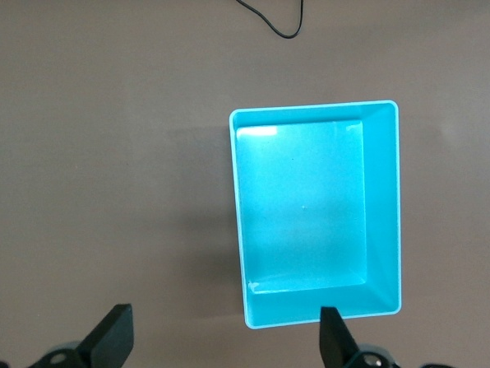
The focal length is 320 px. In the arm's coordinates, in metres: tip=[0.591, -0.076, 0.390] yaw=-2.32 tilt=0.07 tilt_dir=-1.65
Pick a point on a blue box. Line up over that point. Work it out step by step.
Blue box: pixel (316, 168)
Where the gripper would land: (230, 216)
Gap right in the image ≈ 0.152 m
Gap up in the image ≈ 0.082 m
Image right, in the arm's axes = (cos(yaw), sin(yaw)) = (cos(-2.32), sin(-2.32)) = (-0.681, -0.732)
Image up, in the arm's axes = (-sin(yaw), cos(yaw)) = (0.732, -0.681)
Move = gap right × image right + gap up × image up = 0.152 × (-0.681, -0.732) + 0.082 × (0.732, -0.681) = (-0.043, -0.167) m
Target = tip + move = (0.591, -0.076) + (-0.043, -0.167) = (0.548, -0.243) m
Length of the move = √((-0.043)² + (-0.167)²) = 0.172 m
Lined up to begin with (within 0.02 m)? 0.172 ≥ 0.02, so no
